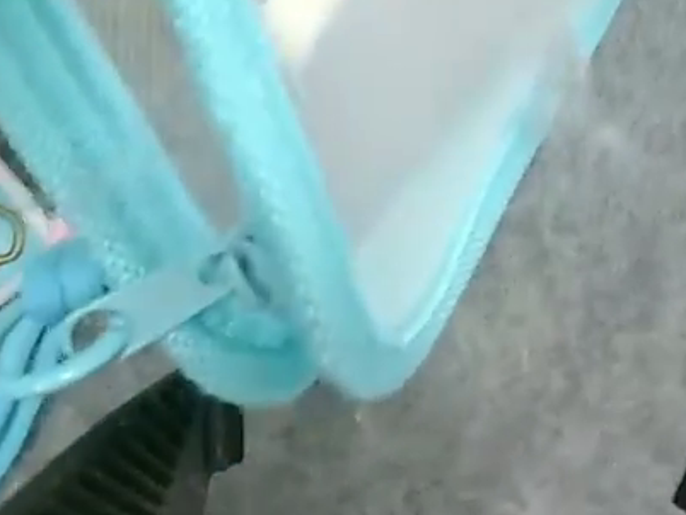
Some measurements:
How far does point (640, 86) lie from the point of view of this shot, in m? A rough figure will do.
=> 0.26
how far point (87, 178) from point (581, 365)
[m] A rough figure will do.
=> 0.18
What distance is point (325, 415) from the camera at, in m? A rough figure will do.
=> 0.20
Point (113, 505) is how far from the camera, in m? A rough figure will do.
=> 0.09
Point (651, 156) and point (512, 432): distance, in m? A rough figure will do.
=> 0.11
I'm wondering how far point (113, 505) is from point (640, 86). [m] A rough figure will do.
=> 0.23
